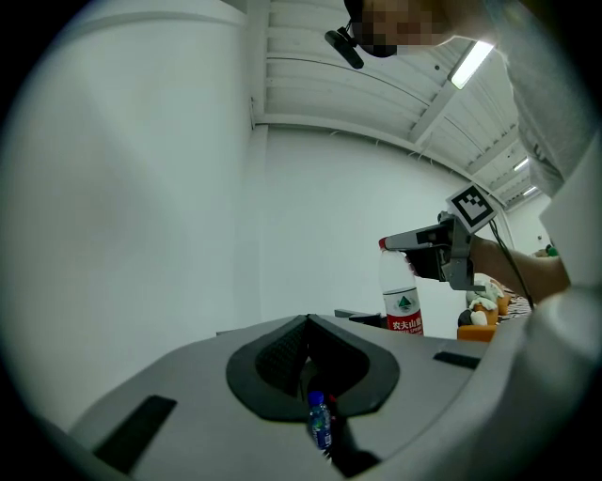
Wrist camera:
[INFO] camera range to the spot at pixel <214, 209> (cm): 53.1
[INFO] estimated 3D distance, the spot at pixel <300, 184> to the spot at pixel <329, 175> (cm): 29.3
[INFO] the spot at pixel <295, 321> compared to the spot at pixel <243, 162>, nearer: spot at pixel <295, 321>
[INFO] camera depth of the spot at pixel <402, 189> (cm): 128.3
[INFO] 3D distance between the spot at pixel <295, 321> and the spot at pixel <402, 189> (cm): 171.3
